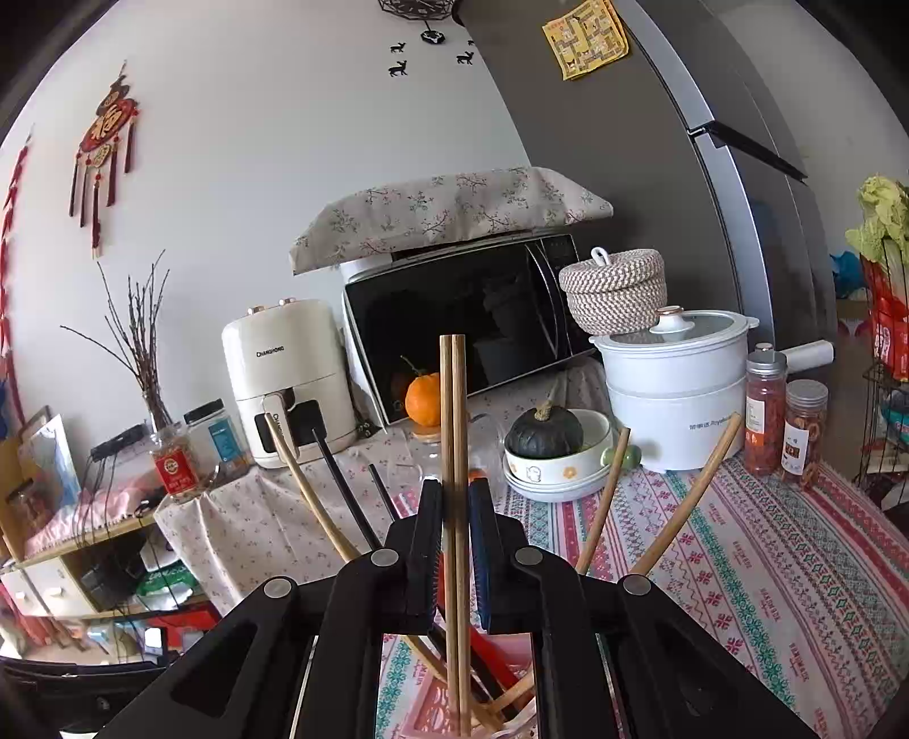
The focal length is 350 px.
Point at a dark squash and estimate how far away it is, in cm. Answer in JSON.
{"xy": [544, 432], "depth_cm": 42.1}
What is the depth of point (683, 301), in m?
0.588
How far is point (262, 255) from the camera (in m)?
0.720
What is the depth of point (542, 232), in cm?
59.2
